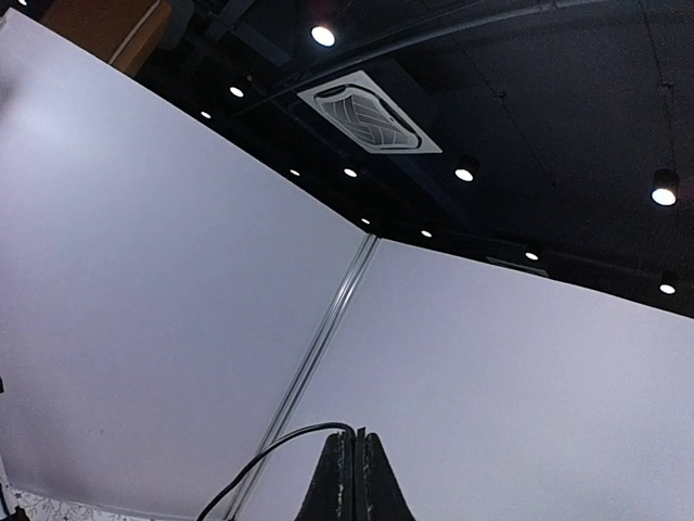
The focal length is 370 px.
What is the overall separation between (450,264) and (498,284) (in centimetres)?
13.2

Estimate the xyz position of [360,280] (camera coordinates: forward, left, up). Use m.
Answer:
(0.973, -0.031, -0.059)

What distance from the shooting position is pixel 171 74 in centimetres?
334.8

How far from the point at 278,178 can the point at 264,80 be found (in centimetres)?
286.1

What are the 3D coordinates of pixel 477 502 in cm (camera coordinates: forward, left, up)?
(50.8, -21.9, -41.4)

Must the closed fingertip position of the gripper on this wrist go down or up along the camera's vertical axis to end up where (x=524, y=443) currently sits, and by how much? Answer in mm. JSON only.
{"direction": "down", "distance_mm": 251}

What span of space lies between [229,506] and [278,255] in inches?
30.04

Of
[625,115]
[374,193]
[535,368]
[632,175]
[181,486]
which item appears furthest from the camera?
[374,193]

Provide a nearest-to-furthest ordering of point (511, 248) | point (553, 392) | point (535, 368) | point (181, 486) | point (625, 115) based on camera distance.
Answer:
point (553, 392)
point (535, 368)
point (181, 486)
point (625, 115)
point (511, 248)

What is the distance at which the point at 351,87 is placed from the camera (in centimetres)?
257.6

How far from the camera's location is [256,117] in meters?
3.721

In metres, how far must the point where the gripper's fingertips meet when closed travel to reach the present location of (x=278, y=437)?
0.952

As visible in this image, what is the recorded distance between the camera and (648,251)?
7.944 ft

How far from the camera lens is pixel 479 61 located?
198.3cm

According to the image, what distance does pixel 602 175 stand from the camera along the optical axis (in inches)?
85.04

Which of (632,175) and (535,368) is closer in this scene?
(535,368)

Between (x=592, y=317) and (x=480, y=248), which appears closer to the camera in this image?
(x=592, y=317)

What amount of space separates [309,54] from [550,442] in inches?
117.33

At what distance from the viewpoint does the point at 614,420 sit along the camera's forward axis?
0.420 meters

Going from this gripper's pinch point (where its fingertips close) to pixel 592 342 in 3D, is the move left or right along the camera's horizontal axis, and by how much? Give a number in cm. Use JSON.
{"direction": "right", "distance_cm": 39.4}

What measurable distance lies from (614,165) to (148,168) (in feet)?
8.607

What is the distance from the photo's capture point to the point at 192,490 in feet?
2.675

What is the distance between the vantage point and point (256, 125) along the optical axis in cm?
382.9

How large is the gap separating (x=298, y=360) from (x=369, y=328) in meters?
0.222

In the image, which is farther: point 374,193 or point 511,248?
point 374,193

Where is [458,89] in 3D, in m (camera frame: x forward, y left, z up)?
(2.302, -0.757, 1.164)

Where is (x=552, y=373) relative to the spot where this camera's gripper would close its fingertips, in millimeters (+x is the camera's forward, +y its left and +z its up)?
(435, -336, -139)
